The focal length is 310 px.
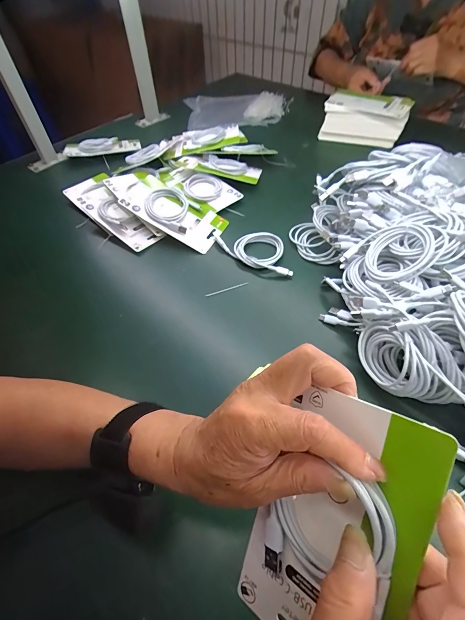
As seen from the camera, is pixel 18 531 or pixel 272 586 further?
pixel 18 531

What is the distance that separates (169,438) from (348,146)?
30.47 inches

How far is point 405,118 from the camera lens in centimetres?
67.2

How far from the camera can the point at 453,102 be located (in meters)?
0.847

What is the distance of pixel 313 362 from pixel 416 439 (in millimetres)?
67

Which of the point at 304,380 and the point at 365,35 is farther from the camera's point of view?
the point at 365,35

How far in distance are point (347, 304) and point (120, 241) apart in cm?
40.2

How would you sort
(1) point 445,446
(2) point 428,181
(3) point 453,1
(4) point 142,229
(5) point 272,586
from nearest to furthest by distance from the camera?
1. (1) point 445,446
2. (5) point 272,586
3. (2) point 428,181
4. (4) point 142,229
5. (3) point 453,1

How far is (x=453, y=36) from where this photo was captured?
74.0cm

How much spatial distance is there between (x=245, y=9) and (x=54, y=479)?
5.842 ft

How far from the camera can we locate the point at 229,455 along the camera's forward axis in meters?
0.190

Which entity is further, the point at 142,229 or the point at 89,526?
the point at 142,229

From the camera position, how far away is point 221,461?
193 millimetres

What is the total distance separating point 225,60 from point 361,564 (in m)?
1.921

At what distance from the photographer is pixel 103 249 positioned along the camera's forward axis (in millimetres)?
570

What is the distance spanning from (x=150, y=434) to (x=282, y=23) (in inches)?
67.72

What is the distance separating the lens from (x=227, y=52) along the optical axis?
4.904 ft

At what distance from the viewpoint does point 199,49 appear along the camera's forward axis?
150.3 cm

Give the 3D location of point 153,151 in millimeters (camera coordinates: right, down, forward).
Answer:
(-173, -345, 678)

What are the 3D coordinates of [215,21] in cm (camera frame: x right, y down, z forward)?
(-7.7, -133.4, 143.4)

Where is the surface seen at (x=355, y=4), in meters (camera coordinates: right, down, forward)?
(0.325, -0.803, 0.815)

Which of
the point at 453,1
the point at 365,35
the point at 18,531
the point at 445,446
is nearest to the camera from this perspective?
the point at 445,446

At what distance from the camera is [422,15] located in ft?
2.525
